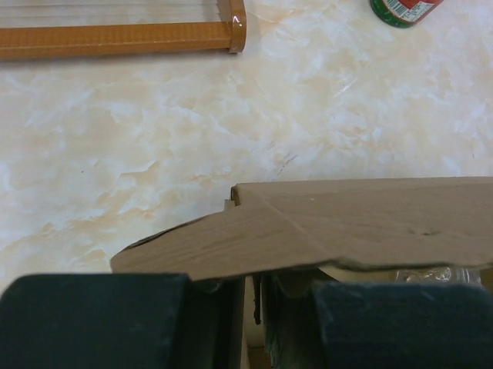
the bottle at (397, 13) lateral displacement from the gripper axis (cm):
right by 13.5
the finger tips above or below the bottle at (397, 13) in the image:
below
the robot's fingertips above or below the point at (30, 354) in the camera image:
above
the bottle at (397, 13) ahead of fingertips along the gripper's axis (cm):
22.2
